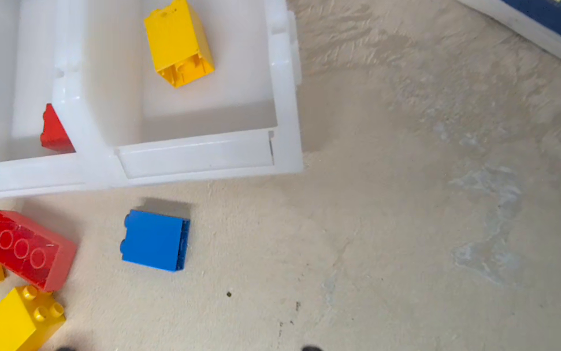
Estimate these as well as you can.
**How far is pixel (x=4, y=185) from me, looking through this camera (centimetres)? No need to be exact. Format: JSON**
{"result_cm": 24}

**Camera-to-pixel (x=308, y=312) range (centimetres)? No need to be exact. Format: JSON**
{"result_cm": 24}

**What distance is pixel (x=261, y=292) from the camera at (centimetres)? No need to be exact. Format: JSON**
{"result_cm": 25}

